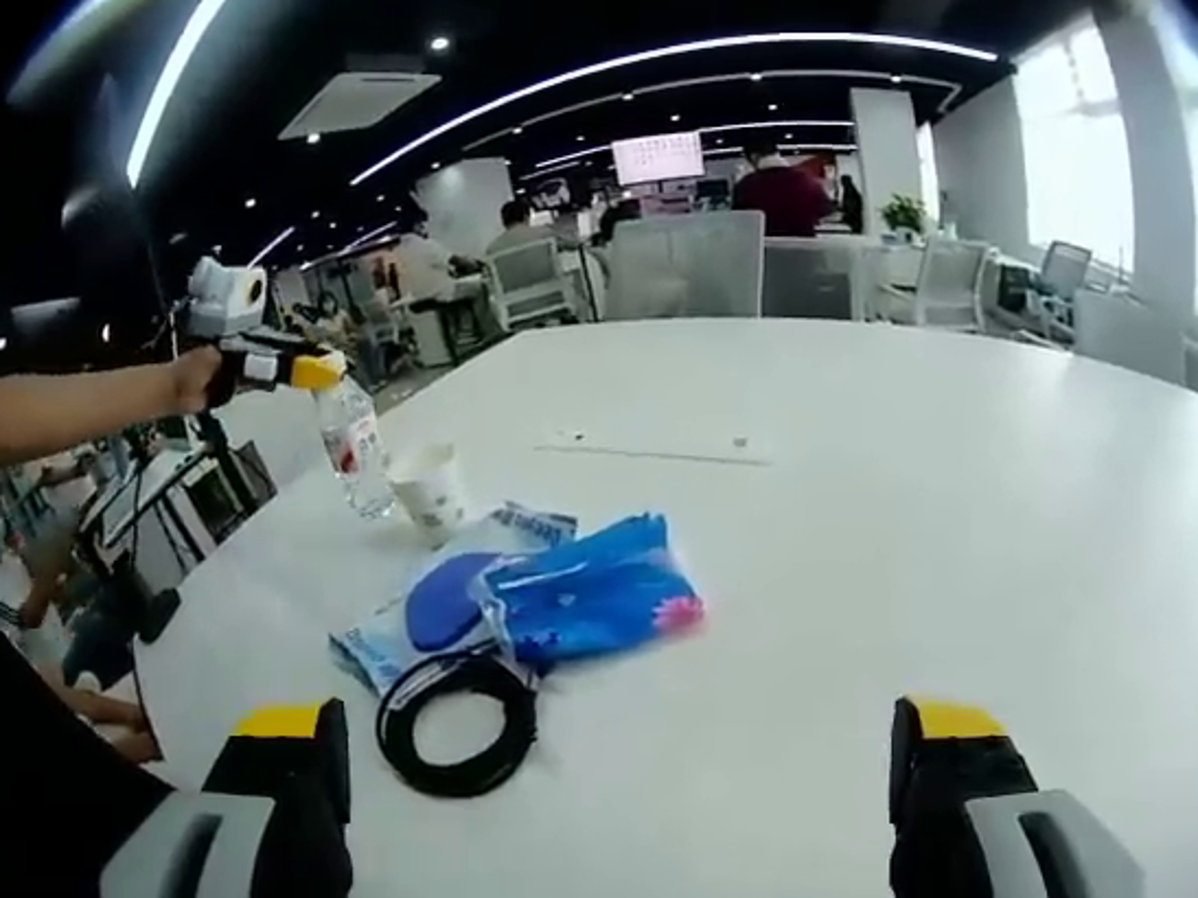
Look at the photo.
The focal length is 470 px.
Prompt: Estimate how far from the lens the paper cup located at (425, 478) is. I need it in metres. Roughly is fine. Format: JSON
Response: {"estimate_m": 0.41}

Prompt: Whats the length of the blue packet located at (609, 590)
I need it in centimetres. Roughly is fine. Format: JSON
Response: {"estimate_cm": 14}

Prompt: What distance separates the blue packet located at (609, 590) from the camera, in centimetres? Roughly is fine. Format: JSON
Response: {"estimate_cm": 32}

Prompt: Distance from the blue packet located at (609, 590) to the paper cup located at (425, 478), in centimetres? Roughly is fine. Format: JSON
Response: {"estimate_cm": 21}

